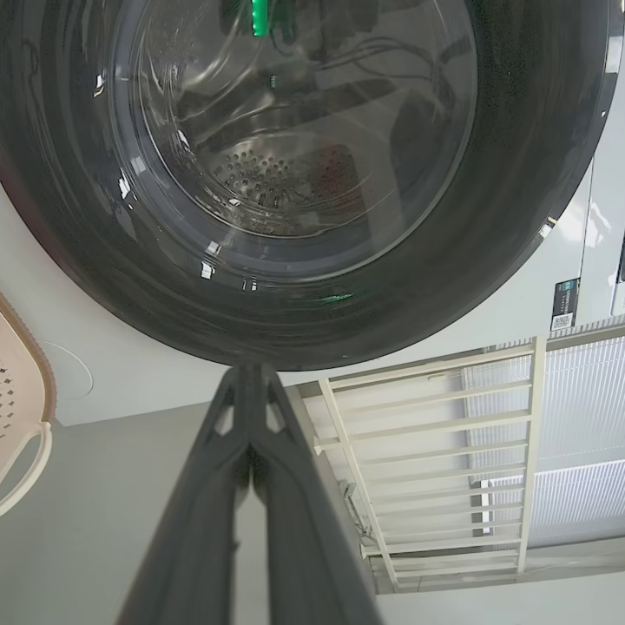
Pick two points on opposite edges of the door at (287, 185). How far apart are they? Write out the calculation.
Actual span ≈ 47.0 cm
Edges: (3, 185), (576, 185)
Span in pixels = 576 − 3 = 573 px
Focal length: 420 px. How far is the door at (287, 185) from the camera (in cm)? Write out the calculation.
Distance from the camera = focal length × actual span / span in pixels = 420 × 47.0 / 573 = 34.5 cm
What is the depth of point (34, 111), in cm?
33.0
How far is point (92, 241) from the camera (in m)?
0.394
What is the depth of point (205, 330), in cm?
44.0
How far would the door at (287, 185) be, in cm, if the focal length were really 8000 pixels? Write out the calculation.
Distance from the camera = focal length × actual span / span in pixels = 8000 × 47.0 / 573 = 656.2 cm
